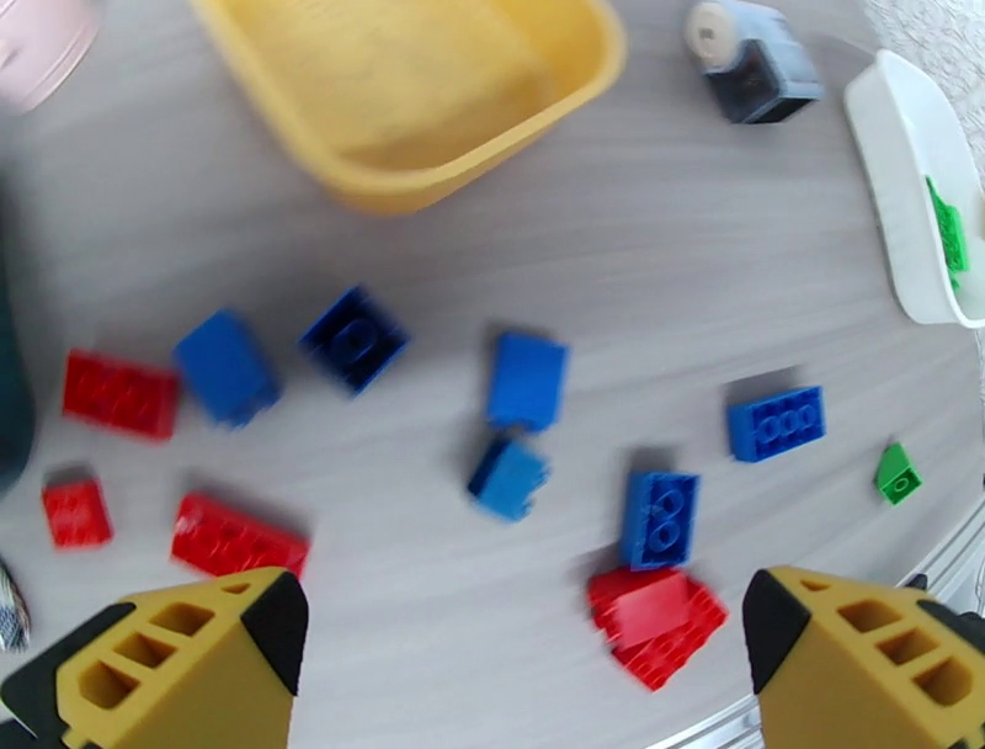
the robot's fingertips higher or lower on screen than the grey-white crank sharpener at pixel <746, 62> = Lower.
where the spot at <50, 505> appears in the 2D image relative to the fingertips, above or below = Above.
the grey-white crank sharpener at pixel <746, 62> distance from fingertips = 0.33 meters.
